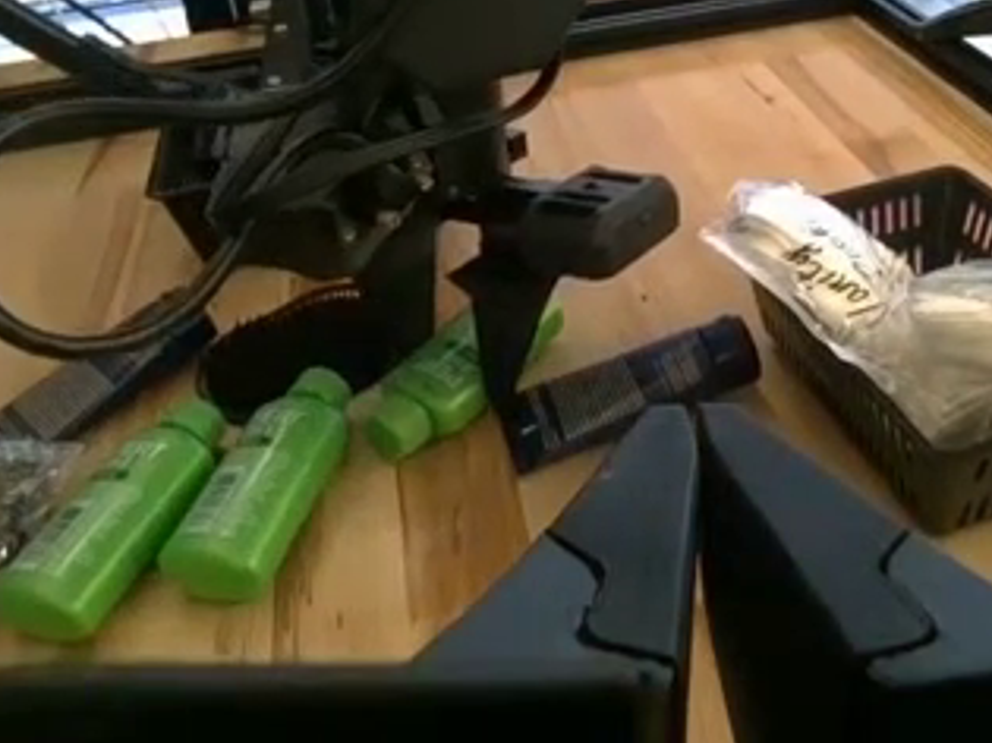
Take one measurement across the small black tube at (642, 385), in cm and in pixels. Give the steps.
Physical span: about 10.2 cm
Edge pixels: (507, 438), (754, 342)
Span in pixels = sqrt((754 - 507)^2 + (438 - 342)^2) = 265 px
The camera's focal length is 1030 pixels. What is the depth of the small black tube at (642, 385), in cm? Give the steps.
Distance from the camera = focal length * physical span / span in pixels = 1030 * 10.2 / 265 = 39.6 cm
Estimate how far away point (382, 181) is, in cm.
33.7
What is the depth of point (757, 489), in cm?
8.3
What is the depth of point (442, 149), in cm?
35.0
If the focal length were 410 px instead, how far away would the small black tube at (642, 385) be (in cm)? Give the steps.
Distance from the camera = focal length * physical span / span in pixels = 410 * 10.2 / 265 = 15.8 cm
